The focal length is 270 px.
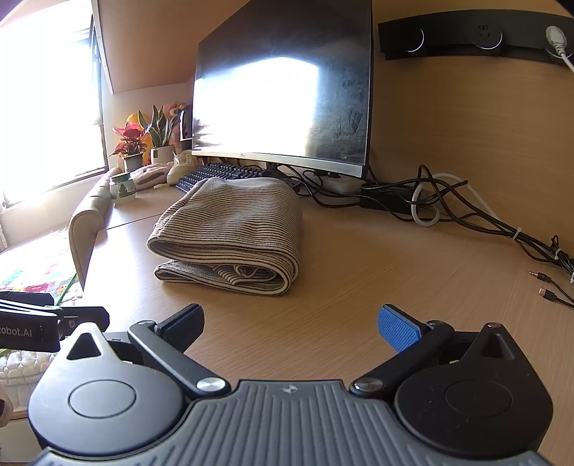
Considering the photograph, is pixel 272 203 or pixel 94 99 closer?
pixel 272 203

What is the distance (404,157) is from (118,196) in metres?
0.663

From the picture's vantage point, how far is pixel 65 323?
0.113m

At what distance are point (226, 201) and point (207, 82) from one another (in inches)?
20.75

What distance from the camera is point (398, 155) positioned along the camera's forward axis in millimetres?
467

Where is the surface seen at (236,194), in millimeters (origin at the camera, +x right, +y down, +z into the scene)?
(-71, -70, 329)

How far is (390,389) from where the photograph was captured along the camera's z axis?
0.060 meters

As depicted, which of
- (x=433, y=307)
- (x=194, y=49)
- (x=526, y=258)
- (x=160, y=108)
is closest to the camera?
(x=433, y=307)

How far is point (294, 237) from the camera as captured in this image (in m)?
0.286

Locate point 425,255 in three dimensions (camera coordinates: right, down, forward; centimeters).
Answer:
(16.3, 0.6, 30.9)

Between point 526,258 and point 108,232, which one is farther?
point 108,232

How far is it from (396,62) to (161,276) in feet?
1.720

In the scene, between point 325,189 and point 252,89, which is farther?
point 325,189

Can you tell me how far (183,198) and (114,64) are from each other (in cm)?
103.2

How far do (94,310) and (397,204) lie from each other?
44.2cm

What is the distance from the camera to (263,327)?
0.723ft

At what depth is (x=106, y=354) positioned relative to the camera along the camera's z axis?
63mm

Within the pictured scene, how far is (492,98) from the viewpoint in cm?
27.3

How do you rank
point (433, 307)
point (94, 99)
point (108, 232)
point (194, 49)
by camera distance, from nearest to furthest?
point (433, 307) < point (108, 232) < point (194, 49) < point (94, 99)

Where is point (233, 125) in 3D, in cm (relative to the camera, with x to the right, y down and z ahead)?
(-13.2, -27.4, 54.4)

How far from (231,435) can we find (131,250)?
384 mm

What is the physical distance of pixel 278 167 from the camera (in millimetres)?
590

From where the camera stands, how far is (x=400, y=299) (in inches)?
9.48
